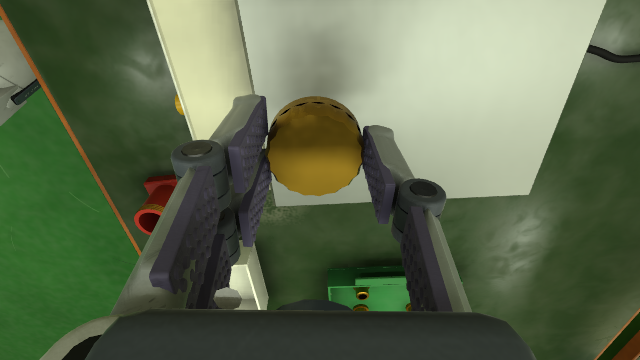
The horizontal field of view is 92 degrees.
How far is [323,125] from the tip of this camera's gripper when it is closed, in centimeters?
1.6

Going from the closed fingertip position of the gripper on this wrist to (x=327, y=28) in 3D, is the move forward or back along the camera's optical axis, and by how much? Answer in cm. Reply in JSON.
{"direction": "forward", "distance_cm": 4.0}

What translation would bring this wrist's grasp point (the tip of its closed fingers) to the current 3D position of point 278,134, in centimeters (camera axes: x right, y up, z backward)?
(-1.5, 1.1, 0.3)

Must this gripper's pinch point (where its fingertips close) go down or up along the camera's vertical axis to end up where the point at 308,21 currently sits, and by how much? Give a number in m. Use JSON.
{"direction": "up", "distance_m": 0.079}

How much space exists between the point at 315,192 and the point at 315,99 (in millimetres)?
43

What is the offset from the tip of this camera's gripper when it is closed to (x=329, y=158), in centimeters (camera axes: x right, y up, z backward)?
(0.6, 0.1, -0.4)

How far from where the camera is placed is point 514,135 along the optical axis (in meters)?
0.209

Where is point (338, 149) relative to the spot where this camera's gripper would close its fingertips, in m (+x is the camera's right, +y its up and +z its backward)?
(0.010, 0.005, -0.002)

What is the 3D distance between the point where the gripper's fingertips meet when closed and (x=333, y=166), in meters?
0.011

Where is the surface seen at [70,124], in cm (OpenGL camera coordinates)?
(-24.3, 5.4, -30.1)

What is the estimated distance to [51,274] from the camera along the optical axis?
1670 millimetres

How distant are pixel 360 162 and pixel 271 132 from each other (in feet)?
0.136

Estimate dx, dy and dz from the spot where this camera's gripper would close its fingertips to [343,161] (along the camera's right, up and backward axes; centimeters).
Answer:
(1.3, 0.0, -0.5)

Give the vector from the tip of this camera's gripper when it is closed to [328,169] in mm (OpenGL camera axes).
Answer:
(6, -3, -8)

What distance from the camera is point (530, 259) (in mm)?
408

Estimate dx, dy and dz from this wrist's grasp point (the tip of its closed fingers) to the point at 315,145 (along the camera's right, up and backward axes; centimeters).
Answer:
(0.0, 0.7, -0.1)

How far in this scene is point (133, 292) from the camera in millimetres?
56

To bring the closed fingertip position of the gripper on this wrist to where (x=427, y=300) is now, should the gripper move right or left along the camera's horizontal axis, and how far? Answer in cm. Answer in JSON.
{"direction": "right", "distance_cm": 2.7}

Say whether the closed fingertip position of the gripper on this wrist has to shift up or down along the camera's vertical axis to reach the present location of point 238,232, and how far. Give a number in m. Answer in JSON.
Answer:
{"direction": "down", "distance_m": 0.029}

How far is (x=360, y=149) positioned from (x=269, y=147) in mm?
39
